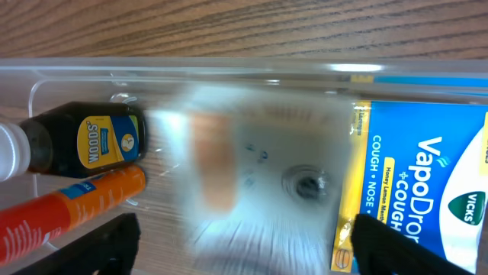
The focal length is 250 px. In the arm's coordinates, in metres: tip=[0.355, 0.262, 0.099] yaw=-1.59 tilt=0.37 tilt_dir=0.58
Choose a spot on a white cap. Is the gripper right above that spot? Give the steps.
White cap: pixel (14, 141)
Spot straight below the gripper: (270, 163)
Error right in the image ≈ -0.116 m
Error up in the image ≈ 0.028 m
Image right, in the arm's axes = (cos(yaw), sin(yaw)) = (cos(-1.59), sin(-1.59)) = (-0.019, -1.000)
Image up, in the arm's axes = (-sin(yaw), cos(yaw)) = (1.000, -0.019)
Move = error right * image right + error up * image up = -0.116 * (-0.019, -1.000) + 0.028 * (1.000, -0.019) = (0.030, 0.115) m
New position = tip + move = (0.355, 0.262) + (0.030, 0.115) = (0.385, 0.377) m
Length of the move = sqrt(0.030^2 + 0.115^2) = 0.119 m
Lined up (within 0.02 m)? 0.119 >= 0.02, so no
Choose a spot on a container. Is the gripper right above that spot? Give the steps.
Container: pixel (148, 82)
Spot straight below the gripper: (270, 163)
Error right in the image ≈ -0.108 m
Error up in the image ≈ 0.065 m
Image right, in the arm's axes = (cos(yaw), sin(yaw)) = (cos(-1.59), sin(-1.59)) = (-0.019, -1.000)
Image up, in the arm's axes = (-sin(yaw), cos(yaw)) = (1.000, -0.019)
Move = error right * image right + error up * image up = -0.108 * (-0.019, -1.000) + 0.065 * (1.000, -0.019) = (0.067, 0.107) m
New position = tip + move = (0.355, 0.262) + (0.067, 0.107) = (0.422, 0.369) m
Length of the move = sqrt(0.067^2 + 0.107^2) = 0.126 m
Lined up (within 0.02 m)? 0.126 >= 0.02, so no
